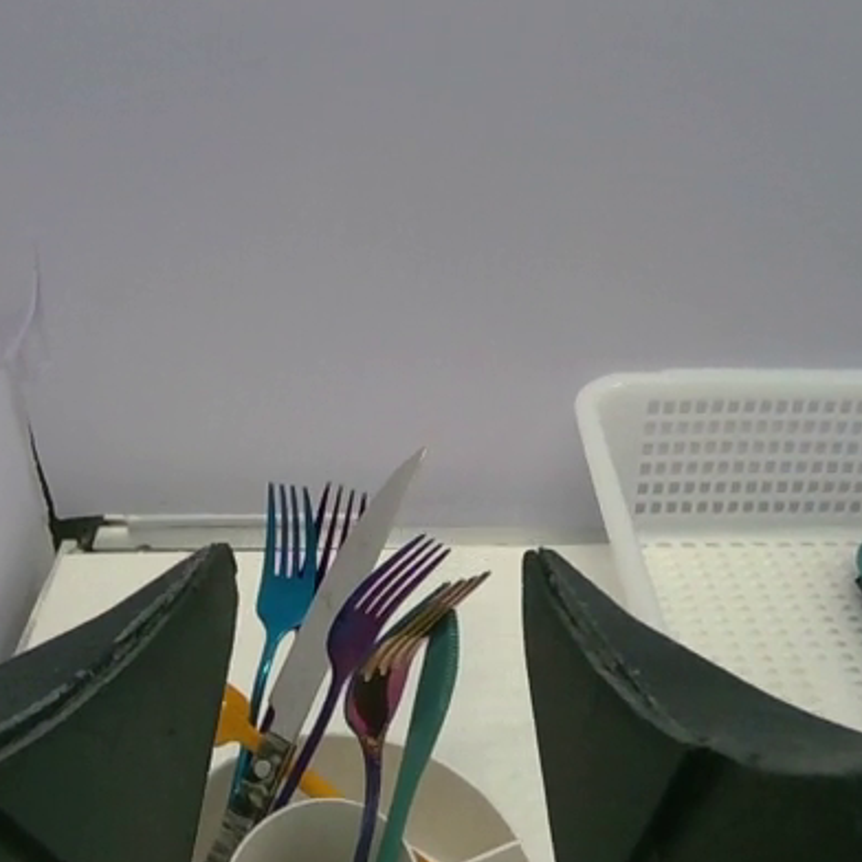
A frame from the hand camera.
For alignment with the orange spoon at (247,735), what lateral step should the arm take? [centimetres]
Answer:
5.6 cm left
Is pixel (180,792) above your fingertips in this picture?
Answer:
no
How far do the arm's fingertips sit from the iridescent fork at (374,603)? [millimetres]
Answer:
~169 mm
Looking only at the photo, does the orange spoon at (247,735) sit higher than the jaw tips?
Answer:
no
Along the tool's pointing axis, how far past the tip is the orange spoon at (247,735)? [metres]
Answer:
~0.042 m
